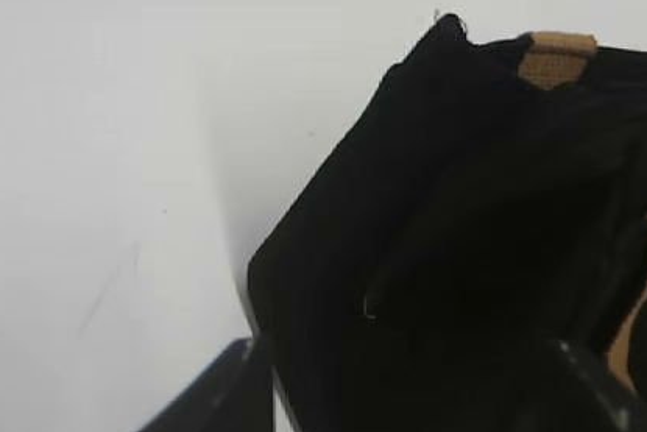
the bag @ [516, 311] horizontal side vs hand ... right
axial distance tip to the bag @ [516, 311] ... 9.8 cm
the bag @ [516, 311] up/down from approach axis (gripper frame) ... 4.2 cm down
